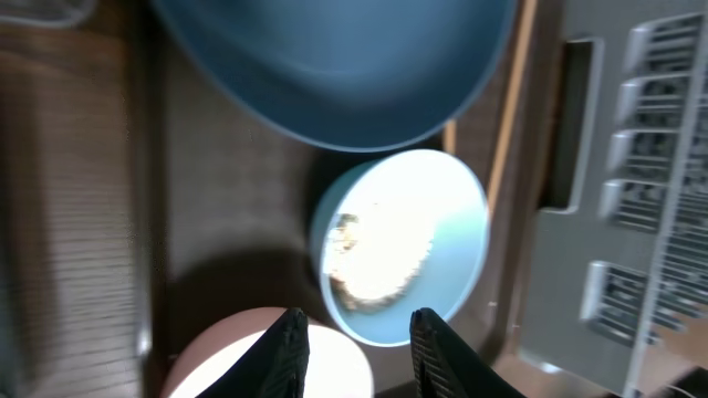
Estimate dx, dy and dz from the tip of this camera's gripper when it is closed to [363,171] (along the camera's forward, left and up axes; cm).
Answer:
(9.7, -0.5, 4.9)

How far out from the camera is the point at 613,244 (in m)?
0.292

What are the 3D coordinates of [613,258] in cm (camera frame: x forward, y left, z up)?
(29.2, -21.1, -4.8)

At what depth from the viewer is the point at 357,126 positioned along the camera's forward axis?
0.193 m

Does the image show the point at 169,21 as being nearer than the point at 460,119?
Yes

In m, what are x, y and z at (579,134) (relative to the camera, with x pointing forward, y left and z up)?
(0.310, -0.194, 0.057)

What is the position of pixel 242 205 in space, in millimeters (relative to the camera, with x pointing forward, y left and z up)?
(205, 65, -3)

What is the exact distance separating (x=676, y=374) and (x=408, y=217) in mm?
752

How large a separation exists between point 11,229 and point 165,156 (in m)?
0.070

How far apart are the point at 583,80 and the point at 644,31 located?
0.163 ft

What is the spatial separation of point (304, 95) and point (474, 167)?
15.9 centimetres

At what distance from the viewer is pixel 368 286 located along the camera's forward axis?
23.6 cm

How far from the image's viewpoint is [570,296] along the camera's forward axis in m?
0.322

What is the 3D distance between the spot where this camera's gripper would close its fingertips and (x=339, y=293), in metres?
0.129

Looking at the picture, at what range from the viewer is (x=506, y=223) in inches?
12.68

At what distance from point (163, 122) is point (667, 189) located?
337mm

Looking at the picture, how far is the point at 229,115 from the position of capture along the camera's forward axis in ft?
0.632

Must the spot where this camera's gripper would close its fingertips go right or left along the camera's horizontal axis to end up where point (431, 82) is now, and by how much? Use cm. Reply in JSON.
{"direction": "right", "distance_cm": 4.7}

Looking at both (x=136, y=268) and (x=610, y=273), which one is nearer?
(x=136, y=268)

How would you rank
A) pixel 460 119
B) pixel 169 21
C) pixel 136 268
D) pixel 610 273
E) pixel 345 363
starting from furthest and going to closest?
pixel 610 273 → pixel 460 119 → pixel 345 363 → pixel 136 268 → pixel 169 21

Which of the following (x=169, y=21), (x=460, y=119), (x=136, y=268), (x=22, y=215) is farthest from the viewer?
(x=460, y=119)

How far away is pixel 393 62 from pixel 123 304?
0.205 metres

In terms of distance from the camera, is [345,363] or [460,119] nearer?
[345,363]

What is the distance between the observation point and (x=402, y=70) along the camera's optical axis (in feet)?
0.735

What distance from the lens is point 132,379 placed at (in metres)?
0.193

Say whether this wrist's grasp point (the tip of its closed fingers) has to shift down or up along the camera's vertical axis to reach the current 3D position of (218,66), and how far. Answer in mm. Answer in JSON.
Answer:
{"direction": "up", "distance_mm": 90}

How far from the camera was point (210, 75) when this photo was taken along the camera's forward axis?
0.464 ft
